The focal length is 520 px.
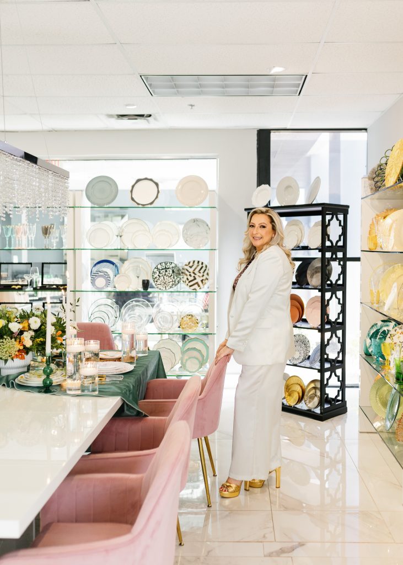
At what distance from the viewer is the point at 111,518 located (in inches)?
71.1

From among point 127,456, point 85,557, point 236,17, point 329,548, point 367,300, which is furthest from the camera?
point 367,300

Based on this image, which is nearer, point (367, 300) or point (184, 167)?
point (367, 300)

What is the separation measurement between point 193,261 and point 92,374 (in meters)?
2.72

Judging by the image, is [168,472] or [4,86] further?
[4,86]

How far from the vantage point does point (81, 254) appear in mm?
5215

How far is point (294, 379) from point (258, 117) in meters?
2.51

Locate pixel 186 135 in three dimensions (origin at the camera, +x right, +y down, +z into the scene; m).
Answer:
(-0.17, -1.57, 5.60)

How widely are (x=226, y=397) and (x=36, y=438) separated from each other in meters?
3.48

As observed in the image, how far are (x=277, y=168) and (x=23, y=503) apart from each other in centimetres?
489

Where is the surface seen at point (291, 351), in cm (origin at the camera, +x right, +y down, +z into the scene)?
(56, 42, 321)

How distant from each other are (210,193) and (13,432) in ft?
11.6

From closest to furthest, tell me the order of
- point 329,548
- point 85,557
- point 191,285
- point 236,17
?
point 85,557 → point 329,548 → point 236,17 → point 191,285

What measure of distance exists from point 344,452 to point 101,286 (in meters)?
2.69

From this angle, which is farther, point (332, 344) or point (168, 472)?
point (332, 344)

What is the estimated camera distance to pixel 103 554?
1259 mm

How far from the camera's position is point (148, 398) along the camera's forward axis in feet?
11.3

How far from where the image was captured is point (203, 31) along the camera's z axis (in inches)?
124

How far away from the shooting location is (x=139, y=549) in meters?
1.26

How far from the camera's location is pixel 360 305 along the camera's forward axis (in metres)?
4.11

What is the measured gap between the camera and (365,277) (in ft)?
13.4

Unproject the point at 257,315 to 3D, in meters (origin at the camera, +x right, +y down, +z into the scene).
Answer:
(0.31, 0.19, 2.91)

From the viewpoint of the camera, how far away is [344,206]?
15.0ft
